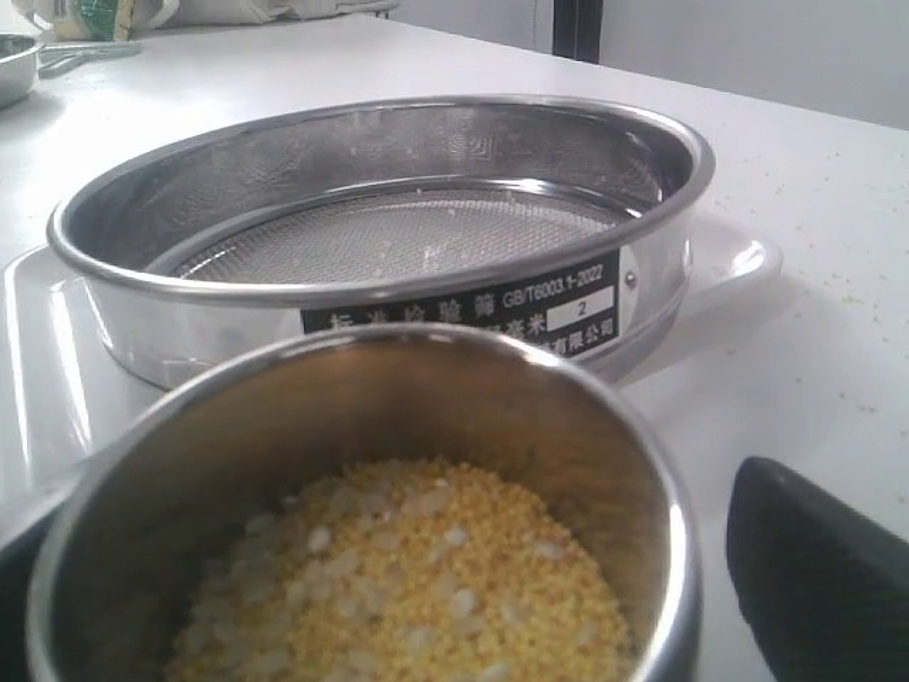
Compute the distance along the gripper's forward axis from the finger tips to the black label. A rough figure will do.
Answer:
51 mm
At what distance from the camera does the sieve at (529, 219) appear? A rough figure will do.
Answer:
313 mm
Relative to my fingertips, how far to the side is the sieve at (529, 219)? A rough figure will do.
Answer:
right 37 mm
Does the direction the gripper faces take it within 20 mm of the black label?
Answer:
no
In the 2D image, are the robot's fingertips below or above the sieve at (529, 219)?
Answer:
below
